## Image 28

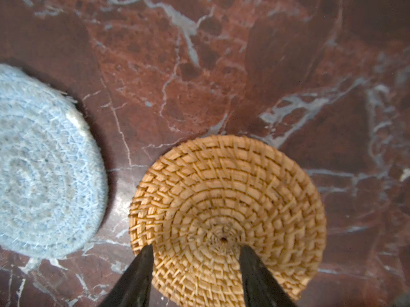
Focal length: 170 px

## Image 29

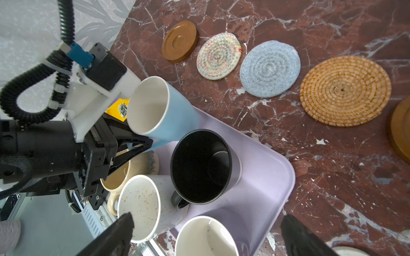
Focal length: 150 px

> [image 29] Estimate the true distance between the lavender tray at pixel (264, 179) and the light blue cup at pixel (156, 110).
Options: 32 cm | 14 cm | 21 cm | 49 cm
21 cm
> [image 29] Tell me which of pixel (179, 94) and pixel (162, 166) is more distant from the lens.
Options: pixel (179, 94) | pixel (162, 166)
pixel (162, 166)
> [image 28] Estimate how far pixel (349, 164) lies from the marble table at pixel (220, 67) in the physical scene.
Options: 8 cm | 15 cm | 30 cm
8 cm
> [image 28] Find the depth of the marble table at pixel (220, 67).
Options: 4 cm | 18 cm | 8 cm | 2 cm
8 cm
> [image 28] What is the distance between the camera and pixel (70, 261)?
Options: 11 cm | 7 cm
11 cm
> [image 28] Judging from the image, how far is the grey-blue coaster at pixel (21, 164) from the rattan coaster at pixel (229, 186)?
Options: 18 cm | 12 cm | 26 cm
12 cm
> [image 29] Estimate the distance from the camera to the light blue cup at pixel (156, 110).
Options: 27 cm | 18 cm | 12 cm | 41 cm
27 cm
